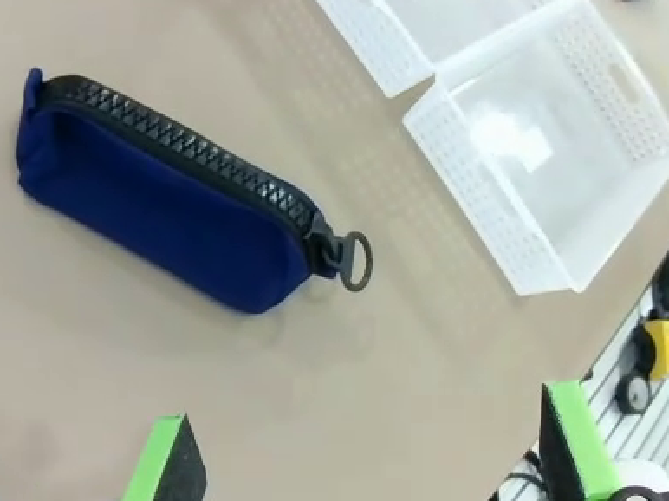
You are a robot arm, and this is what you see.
> The spot at (106, 461): more than 23 cm from the lens or not?
yes
> camera to the spot at (259, 207) distance pls
Measure in centimeters. Reply in plain English.
Looks like 35.8 cm.
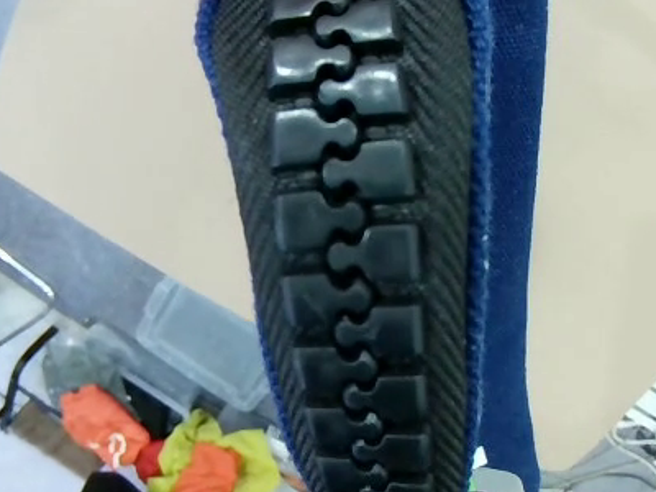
> The spot at (366, 100): more than 8 cm from the lens or not?
no
> camera to the spot at (574, 82) distance pls
Measure in centimeters. Reply in plain English.
Looks like 36.5 cm.
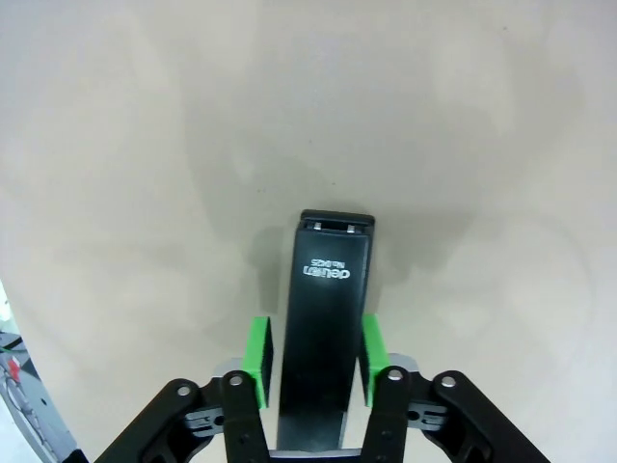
> The spot at (305, 72): more than 30 cm from the lens or not?
no
> camera to the spot at (153, 410) distance pls
Measure in centimeters. Reply in plain English.
Looks like 8.6 cm.
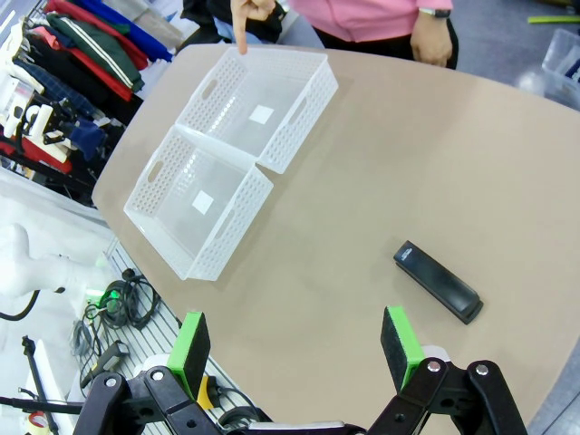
> The spot at (89, 237): more than 93 cm from the lens or not?
yes
> camera to the spot at (253, 420) distance pls
Measure in centimeters. Reply in plain English.
Looks like 54.5 cm.
